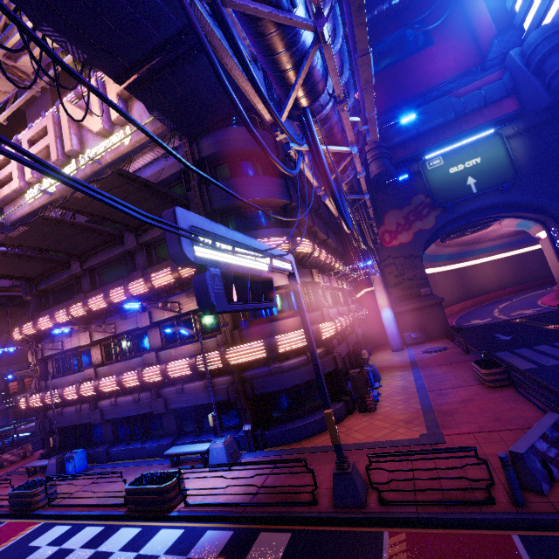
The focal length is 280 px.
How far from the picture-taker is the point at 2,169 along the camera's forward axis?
1917 centimetres

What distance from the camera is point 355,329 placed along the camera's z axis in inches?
1032

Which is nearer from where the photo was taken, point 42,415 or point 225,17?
point 225,17

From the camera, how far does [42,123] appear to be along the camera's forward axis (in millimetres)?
17672

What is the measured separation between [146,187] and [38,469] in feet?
65.4

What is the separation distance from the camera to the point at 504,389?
1250cm

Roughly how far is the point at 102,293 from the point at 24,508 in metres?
10.1

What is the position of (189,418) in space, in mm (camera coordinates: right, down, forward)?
(-4884, 7527, 15102)

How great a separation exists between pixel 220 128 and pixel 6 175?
15922 millimetres

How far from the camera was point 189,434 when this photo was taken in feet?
48.6

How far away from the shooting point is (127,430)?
54.8 ft

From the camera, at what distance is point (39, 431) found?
59.8 feet

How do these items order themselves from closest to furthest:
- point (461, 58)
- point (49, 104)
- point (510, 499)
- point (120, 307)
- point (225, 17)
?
point (225, 17) → point (510, 499) → point (120, 307) → point (49, 104) → point (461, 58)

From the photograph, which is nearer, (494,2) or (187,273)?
(187,273)

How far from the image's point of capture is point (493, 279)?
56.9 metres

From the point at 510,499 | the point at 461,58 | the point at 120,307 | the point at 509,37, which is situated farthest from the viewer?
the point at 461,58

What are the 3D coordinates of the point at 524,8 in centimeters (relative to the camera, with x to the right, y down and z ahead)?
(2663, -2947, 3038)

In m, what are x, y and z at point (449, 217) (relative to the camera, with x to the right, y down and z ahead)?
(17.89, -6.58, 29.44)

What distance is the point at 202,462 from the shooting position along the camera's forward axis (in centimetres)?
1285

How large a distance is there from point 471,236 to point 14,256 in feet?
189

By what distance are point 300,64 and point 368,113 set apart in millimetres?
2769

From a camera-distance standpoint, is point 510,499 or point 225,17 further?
point 510,499

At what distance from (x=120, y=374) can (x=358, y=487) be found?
1310 centimetres
